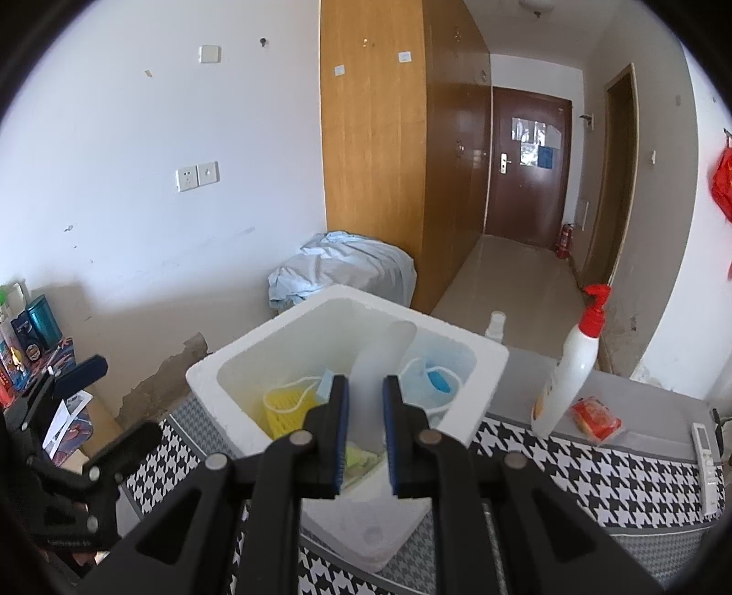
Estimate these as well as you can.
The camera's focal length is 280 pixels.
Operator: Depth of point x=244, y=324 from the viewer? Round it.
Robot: 1.25 m
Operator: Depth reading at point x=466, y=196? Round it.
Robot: 2.05 m
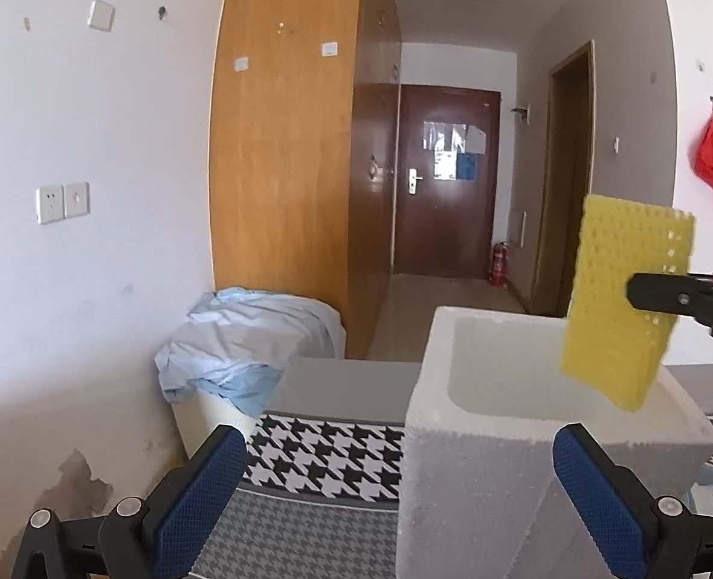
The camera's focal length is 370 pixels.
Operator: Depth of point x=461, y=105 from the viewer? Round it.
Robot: 3.38 m
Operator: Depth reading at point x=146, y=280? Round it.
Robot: 1.08 m
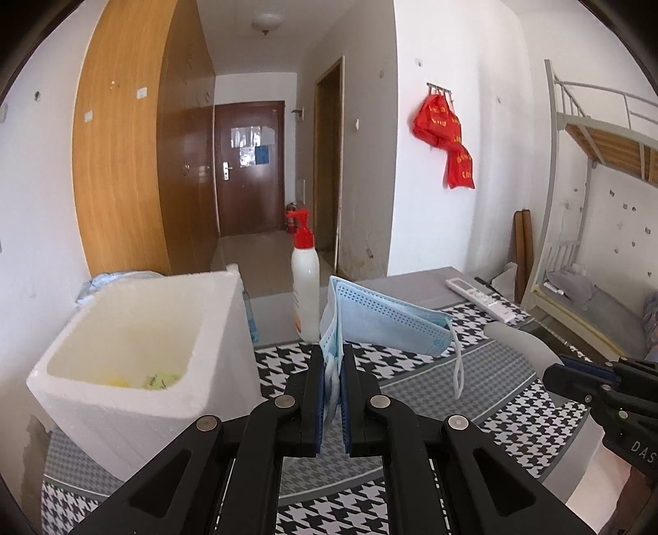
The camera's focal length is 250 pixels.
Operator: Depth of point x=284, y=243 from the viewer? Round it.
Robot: 3.26 m
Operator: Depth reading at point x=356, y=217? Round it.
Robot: 1.84 m
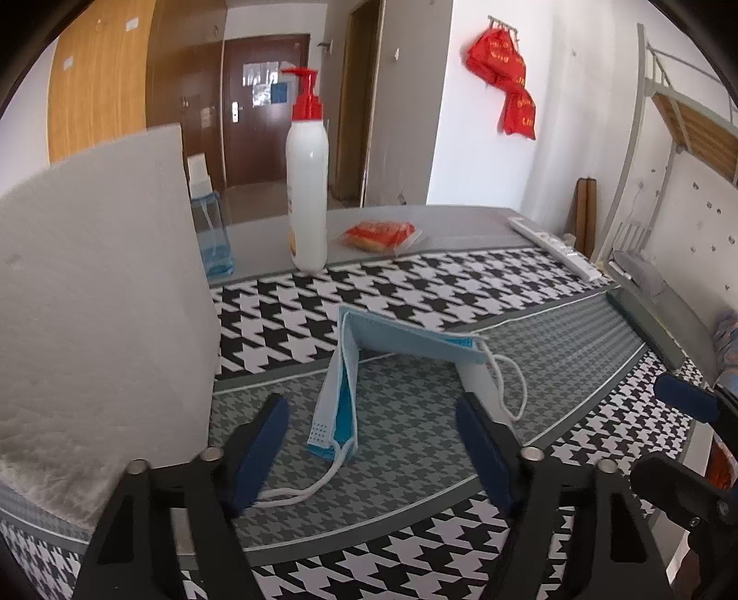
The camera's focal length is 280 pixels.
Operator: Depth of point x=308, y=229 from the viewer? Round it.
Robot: 0.25 m
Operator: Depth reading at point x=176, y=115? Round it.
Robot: 0.98 m
